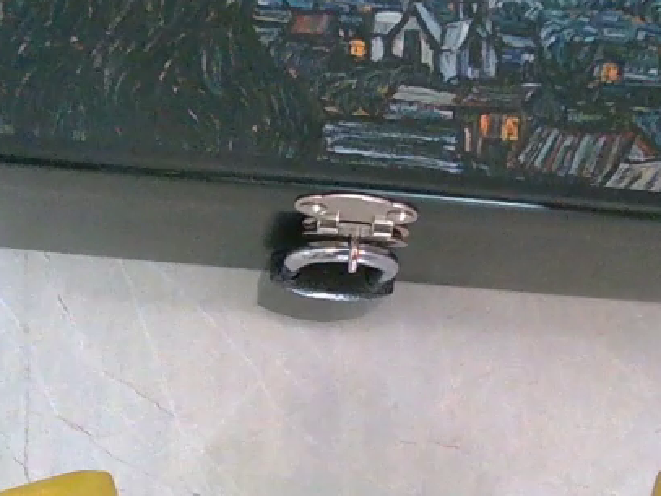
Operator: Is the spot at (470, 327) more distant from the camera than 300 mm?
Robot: No
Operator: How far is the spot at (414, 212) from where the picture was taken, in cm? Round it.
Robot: 12
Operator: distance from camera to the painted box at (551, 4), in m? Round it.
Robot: 0.12
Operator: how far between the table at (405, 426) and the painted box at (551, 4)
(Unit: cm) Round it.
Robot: 12
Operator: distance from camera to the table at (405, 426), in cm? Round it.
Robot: 19
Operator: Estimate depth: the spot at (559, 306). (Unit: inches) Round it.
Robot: 8
